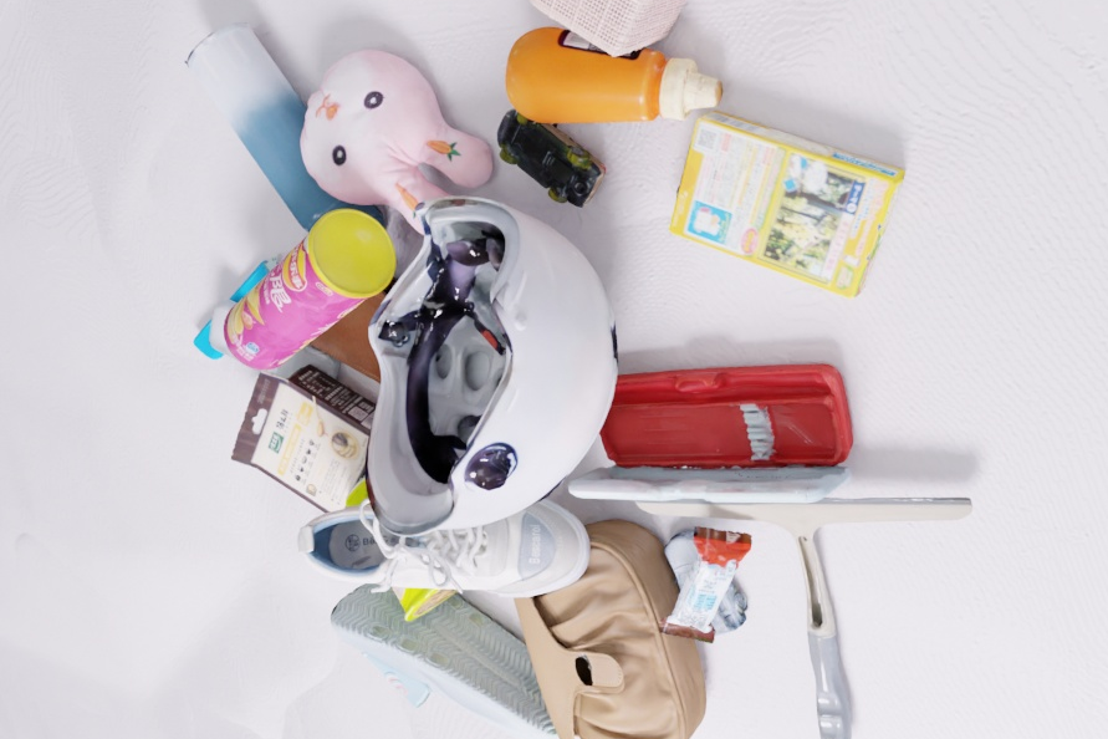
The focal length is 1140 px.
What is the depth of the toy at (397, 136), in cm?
90.7
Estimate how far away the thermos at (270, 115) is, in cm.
96.9
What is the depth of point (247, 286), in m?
1.10
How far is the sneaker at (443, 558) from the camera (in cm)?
92.1
